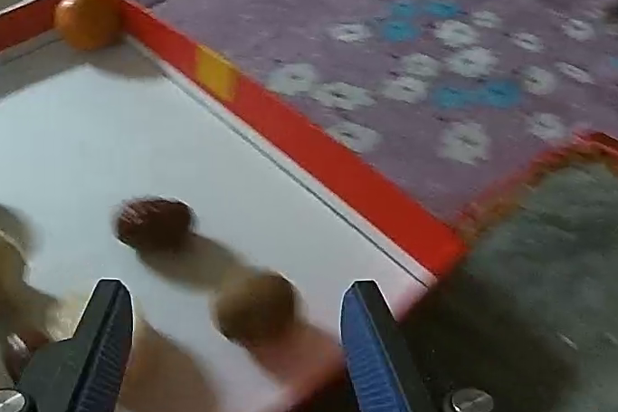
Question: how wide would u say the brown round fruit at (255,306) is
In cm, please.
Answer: The real width of the brown round fruit at (255,306) is roughly 2.5 centimetres.

